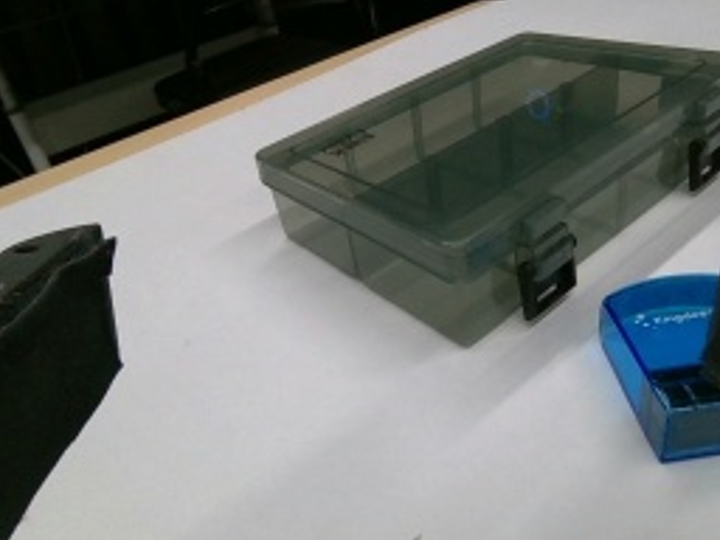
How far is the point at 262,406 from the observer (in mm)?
218

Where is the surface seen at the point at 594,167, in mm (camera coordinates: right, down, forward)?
(89, -39, 228)

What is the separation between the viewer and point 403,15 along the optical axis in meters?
1.522

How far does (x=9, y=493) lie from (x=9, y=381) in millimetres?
12

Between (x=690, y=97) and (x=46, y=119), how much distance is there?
1.623 meters

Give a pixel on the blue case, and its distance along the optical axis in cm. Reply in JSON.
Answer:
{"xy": [670, 372], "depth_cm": 17.3}

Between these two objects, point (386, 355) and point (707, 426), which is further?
point (386, 355)

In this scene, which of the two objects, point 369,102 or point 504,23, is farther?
point 504,23

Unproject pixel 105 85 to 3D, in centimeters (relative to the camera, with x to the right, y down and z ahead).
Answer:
(-68.0, -49.3, 160.8)

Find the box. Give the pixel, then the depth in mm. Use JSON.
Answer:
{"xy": [504, 158], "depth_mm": 297}

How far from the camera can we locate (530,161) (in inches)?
12.20

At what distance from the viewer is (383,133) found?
0.326 metres

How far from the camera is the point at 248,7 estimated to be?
1699 millimetres

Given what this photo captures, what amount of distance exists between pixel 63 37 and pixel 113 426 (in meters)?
1.674

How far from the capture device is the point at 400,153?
34.2 cm

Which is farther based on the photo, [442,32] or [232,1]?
[232,1]

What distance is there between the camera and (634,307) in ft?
0.681

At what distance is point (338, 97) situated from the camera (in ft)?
1.527

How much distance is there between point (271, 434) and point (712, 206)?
216 millimetres
